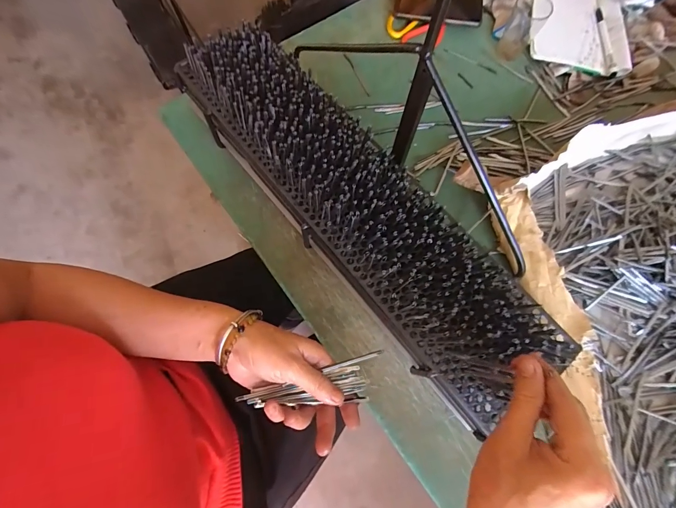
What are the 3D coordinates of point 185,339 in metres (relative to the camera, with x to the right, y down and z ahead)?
(-0.144, 0.081, 0.309)

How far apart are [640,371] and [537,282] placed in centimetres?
17.1

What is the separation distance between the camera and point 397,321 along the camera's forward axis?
357 mm

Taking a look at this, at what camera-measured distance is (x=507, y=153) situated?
53.3 centimetres

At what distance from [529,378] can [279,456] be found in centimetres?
32.5

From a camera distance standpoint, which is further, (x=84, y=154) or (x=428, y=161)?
(x=84, y=154)

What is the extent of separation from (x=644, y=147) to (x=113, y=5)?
78.45 inches

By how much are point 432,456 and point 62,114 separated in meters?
1.739

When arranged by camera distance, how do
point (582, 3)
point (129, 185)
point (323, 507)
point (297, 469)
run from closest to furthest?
1. point (297, 469)
2. point (582, 3)
3. point (323, 507)
4. point (129, 185)

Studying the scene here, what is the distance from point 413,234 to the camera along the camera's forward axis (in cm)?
34.8

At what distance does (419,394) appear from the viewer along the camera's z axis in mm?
415

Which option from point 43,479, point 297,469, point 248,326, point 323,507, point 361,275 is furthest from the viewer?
point 323,507

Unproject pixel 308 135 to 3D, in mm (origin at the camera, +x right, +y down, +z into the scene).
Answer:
(-35, -140, 386)

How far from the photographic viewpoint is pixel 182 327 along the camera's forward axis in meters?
0.304

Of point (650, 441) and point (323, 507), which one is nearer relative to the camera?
point (650, 441)

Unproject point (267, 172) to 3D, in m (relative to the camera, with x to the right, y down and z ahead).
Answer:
(-0.090, -0.104, 0.415)

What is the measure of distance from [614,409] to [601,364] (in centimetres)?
5.4

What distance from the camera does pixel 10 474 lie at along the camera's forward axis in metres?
0.178

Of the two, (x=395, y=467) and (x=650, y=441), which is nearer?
(x=650, y=441)

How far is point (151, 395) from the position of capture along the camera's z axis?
11.40 inches

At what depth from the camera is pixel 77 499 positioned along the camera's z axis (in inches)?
7.78

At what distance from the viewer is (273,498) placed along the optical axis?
1.312ft

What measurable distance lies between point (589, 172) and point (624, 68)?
8.42 inches
